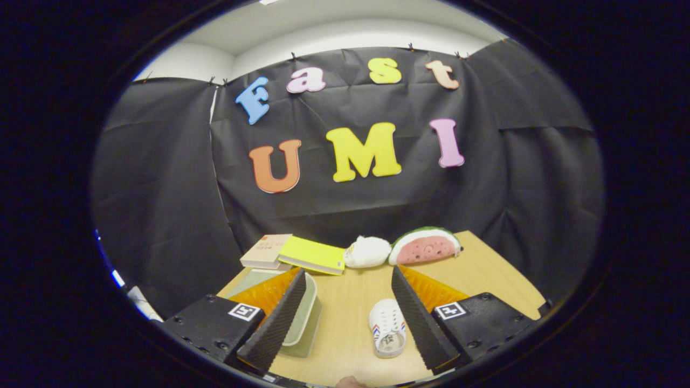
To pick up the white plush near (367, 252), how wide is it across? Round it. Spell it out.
seventeen centimetres

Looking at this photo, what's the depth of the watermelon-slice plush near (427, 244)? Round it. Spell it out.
fifty-seven centimetres

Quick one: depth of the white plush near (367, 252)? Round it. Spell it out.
sixty centimetres

